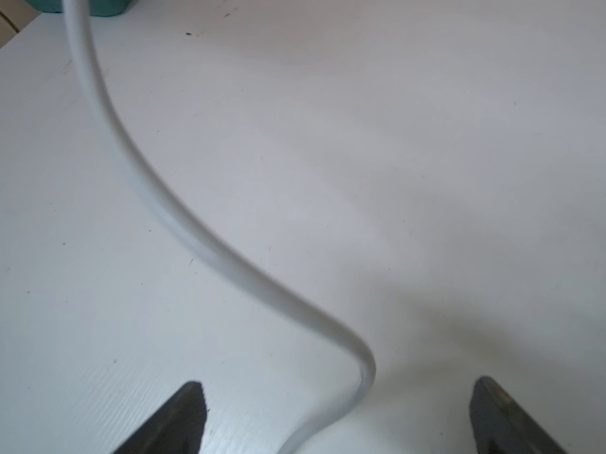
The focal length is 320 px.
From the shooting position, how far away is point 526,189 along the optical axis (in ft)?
0.733

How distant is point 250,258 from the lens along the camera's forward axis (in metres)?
0.259

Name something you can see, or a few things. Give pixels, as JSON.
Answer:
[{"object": "cord", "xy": [213, 254]}]

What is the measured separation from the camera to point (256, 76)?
0.344 m

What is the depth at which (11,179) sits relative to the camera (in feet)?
1.210

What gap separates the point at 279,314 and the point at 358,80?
21.7 centimetres

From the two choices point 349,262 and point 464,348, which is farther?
point 349,262

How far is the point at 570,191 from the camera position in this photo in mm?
215

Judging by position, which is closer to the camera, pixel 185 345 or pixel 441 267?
pixel 441 267

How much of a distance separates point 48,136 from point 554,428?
0.515m

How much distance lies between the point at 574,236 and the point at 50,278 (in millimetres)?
416

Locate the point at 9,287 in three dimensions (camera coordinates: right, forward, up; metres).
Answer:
(-0.257, 0.309, -0.050)

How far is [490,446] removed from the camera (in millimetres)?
85

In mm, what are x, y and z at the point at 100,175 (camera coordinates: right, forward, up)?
(-200, 339, 49)

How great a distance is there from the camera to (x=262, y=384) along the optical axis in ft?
0.718

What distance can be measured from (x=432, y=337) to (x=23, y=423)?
29.7cm

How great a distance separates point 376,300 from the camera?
0.220 m

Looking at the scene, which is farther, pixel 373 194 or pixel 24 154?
pixel 24 154
